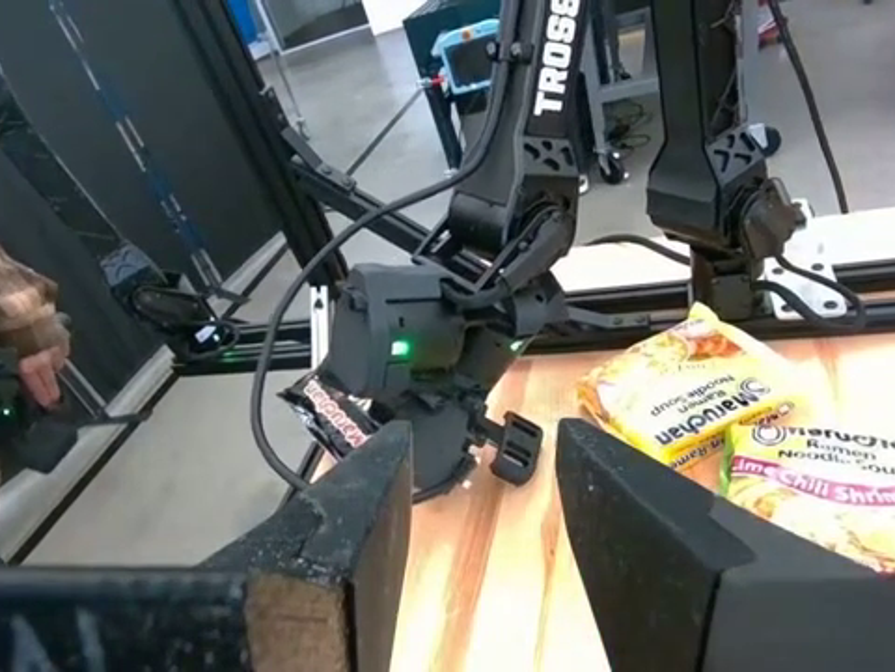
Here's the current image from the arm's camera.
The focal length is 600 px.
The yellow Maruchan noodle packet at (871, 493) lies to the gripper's right.
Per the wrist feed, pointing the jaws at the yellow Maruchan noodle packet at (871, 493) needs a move down.
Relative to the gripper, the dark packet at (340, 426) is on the left.
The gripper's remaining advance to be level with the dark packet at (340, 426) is 24 centimetres.
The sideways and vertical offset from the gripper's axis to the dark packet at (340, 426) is 6 centimetres to the left and 13 centimetres down.
